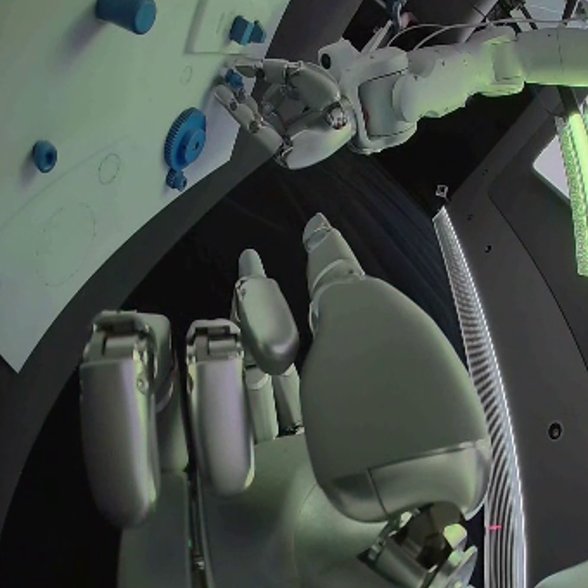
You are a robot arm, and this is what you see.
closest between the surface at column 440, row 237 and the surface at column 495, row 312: the surface at column 495, row 312
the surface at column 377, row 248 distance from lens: 4 ft
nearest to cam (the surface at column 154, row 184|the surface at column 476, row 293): the surface at column 154, row 184
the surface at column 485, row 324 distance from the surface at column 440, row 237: 4 ft
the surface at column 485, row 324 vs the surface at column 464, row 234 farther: the surface at column 464, row 234
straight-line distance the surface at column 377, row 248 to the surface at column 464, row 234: 5 ft
